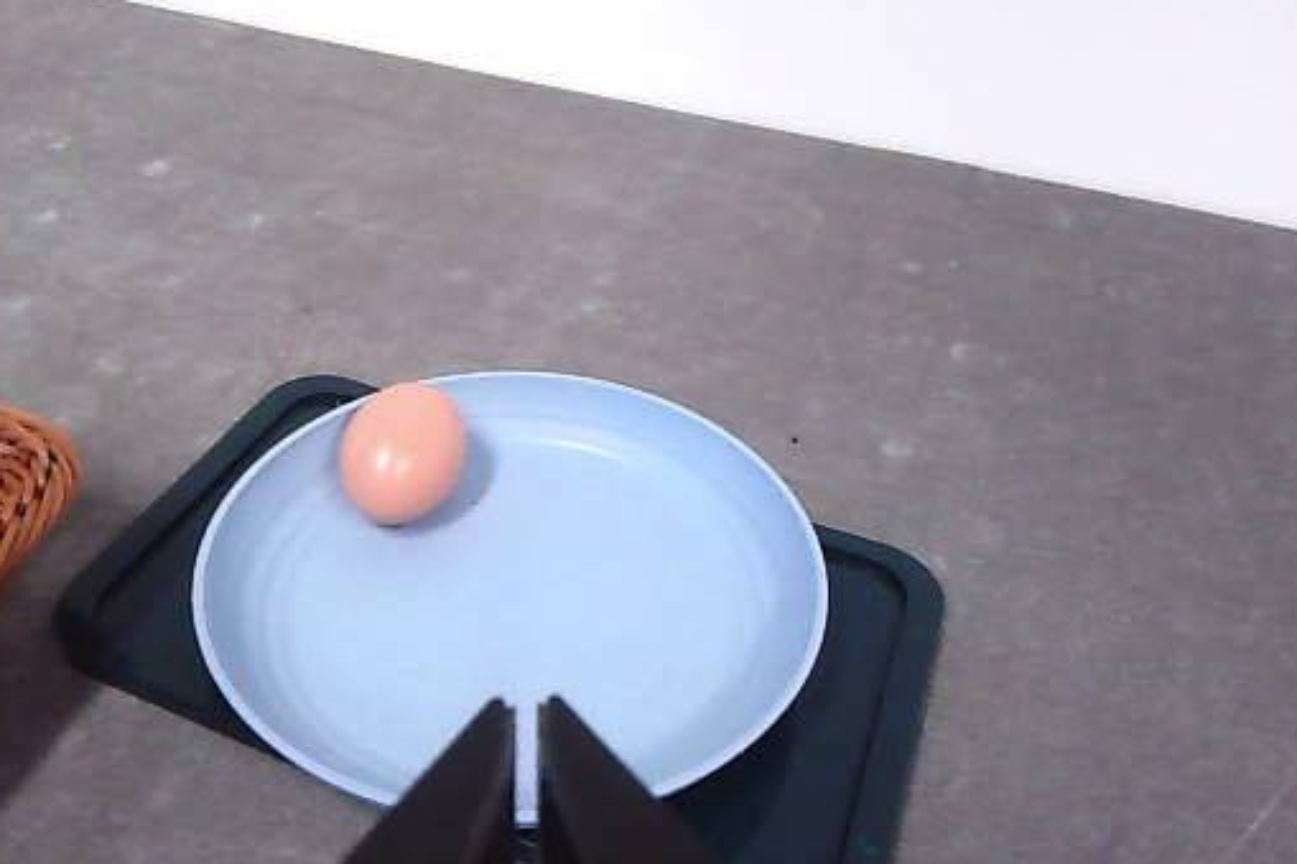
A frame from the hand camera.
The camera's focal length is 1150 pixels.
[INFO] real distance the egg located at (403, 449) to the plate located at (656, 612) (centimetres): 10
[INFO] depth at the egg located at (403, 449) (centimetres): 39
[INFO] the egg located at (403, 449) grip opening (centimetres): 5
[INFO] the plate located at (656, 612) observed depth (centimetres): 38
